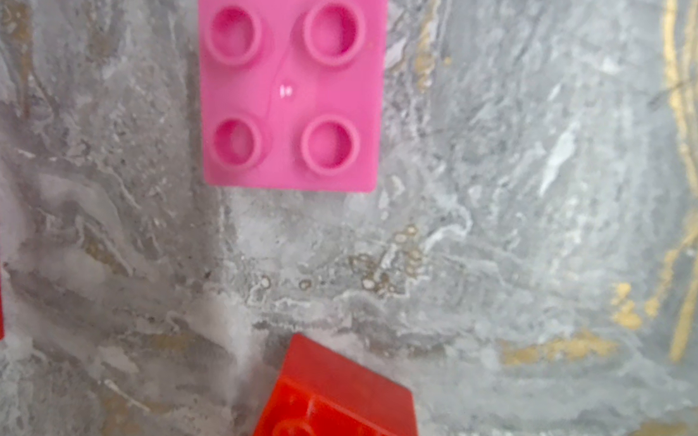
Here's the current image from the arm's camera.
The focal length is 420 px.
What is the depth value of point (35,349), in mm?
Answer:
About 106 mm.
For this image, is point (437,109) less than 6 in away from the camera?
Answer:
yes
